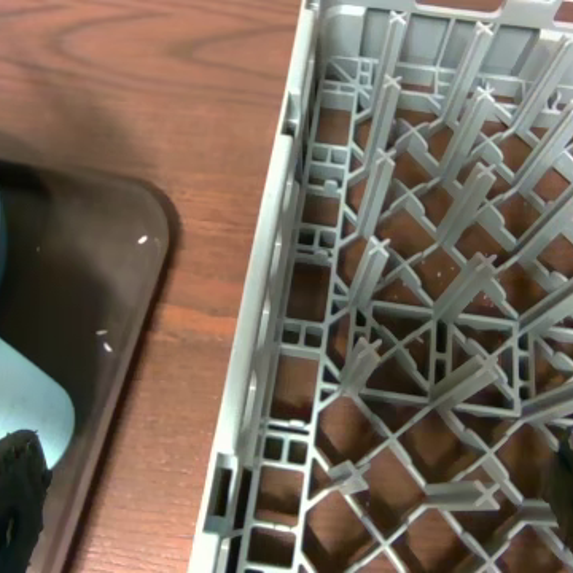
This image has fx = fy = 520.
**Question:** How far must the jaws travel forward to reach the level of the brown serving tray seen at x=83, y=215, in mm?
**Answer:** 273

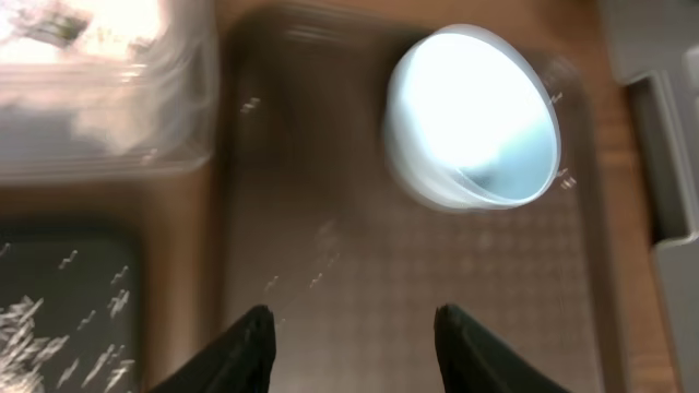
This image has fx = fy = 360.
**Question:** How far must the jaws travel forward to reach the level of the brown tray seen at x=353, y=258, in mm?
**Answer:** 122

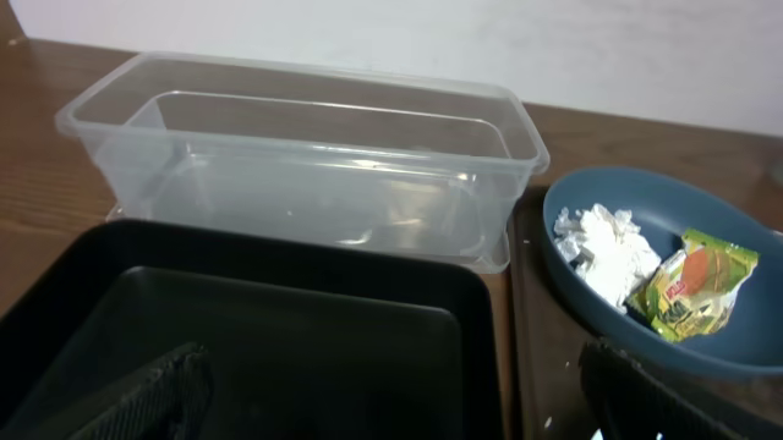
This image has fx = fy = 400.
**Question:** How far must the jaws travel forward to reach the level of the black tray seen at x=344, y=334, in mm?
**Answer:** 137

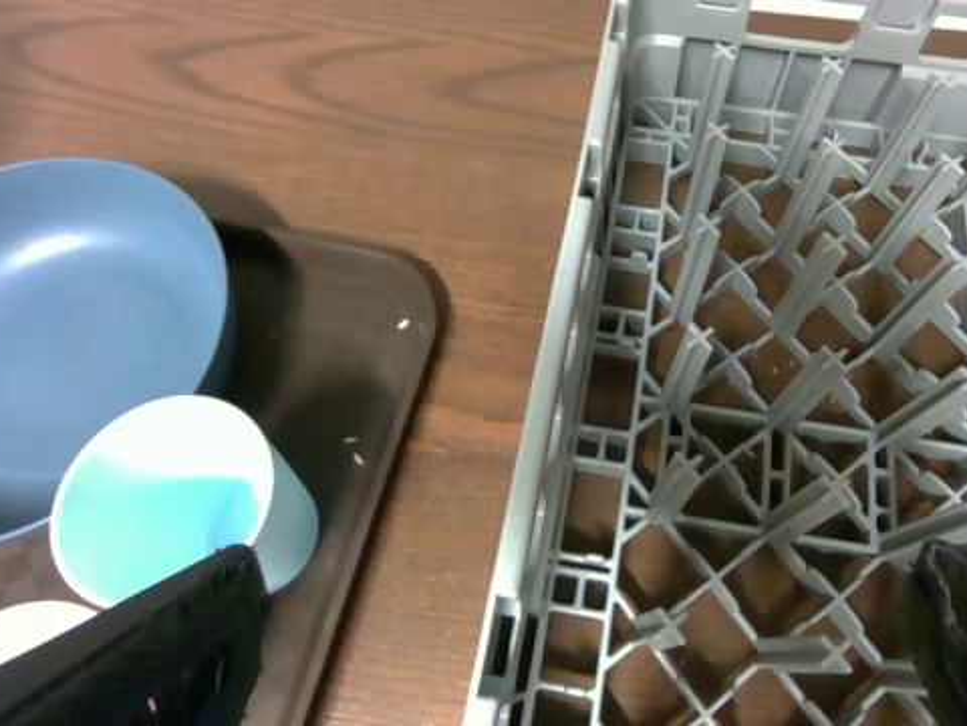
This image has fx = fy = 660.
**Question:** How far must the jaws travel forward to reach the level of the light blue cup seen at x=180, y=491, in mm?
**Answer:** 149

